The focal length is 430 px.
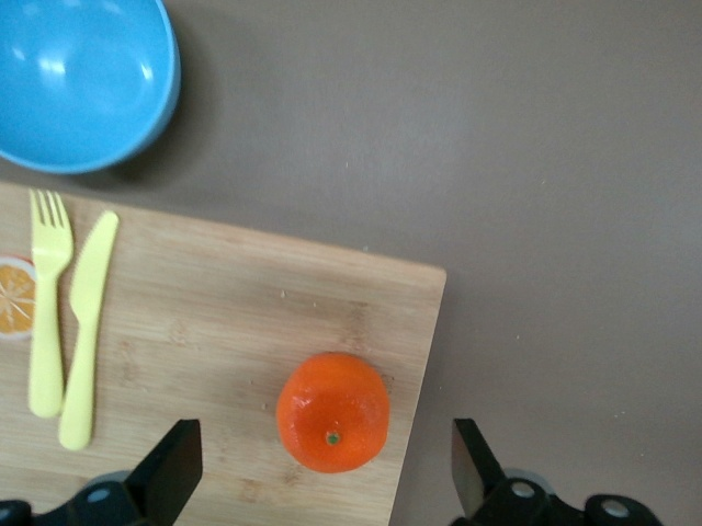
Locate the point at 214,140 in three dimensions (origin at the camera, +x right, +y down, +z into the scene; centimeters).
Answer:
(-9.8, -8.9, 29.7)

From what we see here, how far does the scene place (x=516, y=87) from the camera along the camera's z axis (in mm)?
302

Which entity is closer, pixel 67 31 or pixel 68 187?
pixel 67 31

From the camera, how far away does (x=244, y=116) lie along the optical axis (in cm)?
29.5

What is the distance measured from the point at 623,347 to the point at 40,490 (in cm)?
45.4

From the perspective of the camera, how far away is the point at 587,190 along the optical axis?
0.313 m

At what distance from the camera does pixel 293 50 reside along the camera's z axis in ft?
0.957

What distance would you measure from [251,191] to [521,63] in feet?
0.697

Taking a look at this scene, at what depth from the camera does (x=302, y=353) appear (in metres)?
0.308

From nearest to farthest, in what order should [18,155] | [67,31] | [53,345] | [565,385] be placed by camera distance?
[18,155], [67,31], [53,345], [565,385]

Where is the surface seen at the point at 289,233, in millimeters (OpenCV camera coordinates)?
(-47, -24, 308)

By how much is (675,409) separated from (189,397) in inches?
14.97

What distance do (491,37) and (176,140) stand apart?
0.233m

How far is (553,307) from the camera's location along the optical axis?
32.4 cm

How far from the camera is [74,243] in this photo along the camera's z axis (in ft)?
0.940

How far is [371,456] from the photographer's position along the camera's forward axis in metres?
0.270

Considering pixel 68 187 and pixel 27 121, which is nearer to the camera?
pixel 27 121

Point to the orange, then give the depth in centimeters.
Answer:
[332, 411], 25.6 centimeters
